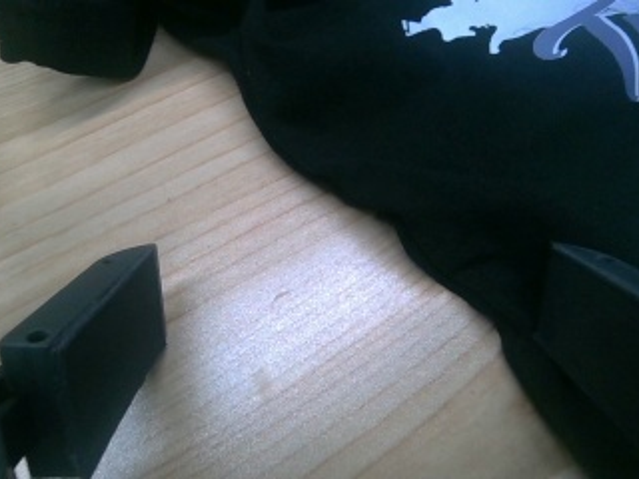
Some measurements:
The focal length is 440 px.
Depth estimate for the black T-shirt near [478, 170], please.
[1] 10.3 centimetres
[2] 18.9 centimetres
1
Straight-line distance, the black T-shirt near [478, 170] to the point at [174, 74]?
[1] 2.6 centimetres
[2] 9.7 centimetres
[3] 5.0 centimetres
2
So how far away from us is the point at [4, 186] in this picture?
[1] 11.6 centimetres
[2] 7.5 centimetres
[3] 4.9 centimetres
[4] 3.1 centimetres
1
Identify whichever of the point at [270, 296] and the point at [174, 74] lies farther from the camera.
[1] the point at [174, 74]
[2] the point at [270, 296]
1
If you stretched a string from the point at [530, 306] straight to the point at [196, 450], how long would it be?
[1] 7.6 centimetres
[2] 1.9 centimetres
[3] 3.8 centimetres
1
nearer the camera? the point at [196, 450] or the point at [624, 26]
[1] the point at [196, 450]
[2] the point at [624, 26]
1
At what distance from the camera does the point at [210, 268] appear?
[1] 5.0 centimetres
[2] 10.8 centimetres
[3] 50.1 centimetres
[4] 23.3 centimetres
2
